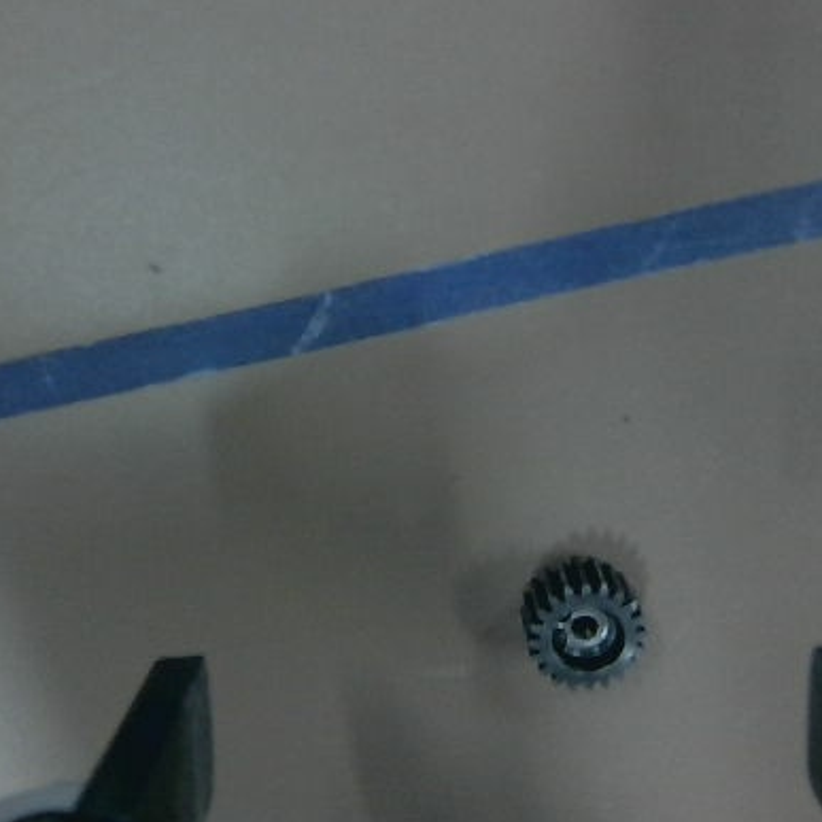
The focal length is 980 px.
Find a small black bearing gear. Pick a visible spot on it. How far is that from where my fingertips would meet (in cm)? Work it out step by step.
Where the fingertips would meet: at (502, 673), depth ~ 16.0 cm
Small black bearing gear: at (583, 612), depth ~ 18.2 cm
Forward = object depth - fingertip depth = 18.2 - 16.0 = 2.2 cm
Right of the fingertips ~ 1.7 cm
Down from the fingertips ~ -0.3 cm
Total distance = sqrt(forward**2 + right**2 + down**2) = sqrt(2.2**2 + 1.7**2 + (-0.3)**2) = 2.8 cm
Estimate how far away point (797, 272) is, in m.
0.174
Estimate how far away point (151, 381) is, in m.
0.175
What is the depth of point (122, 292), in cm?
17.2
